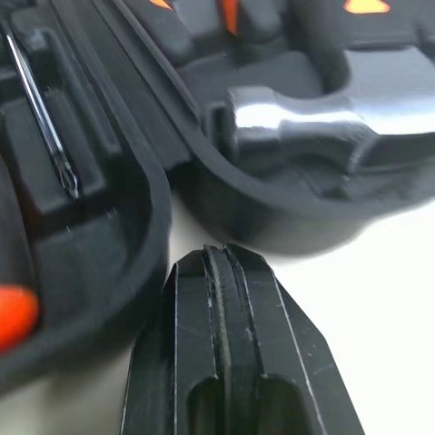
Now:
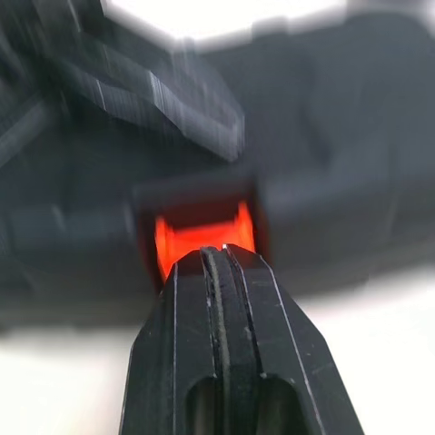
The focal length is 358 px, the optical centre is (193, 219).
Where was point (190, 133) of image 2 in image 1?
out of view
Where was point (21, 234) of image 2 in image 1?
out of view
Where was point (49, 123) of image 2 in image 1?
out of view
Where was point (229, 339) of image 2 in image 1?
on the gripper
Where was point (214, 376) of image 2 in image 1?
on the gripper
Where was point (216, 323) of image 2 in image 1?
on the gripper
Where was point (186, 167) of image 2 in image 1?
out of view
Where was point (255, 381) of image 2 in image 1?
on the gripper
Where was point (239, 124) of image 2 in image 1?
out of view
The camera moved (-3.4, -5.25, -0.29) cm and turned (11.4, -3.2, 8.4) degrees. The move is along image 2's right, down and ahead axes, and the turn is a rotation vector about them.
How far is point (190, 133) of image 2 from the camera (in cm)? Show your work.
Same point in image 1: out of view, so can't triangulate
Estimated depth: about 10.3 cm
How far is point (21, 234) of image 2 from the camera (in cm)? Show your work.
Same point in image 1: out of view, so can't triangulate
Estimated depth: about 10.2 cm
